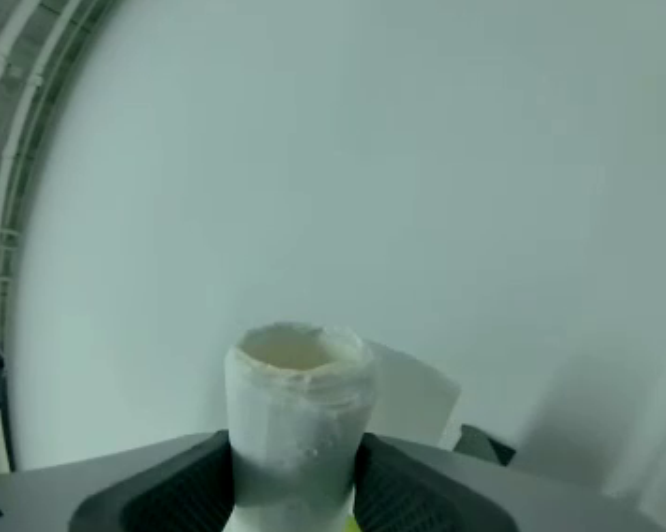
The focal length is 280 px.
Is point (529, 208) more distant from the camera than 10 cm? yes
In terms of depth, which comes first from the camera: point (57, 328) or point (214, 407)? point (214, 407)
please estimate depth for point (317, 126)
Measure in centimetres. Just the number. 26.9
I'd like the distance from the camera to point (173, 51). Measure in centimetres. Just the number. 40.6
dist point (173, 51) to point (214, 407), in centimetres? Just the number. 59.7
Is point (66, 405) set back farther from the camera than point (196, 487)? yes
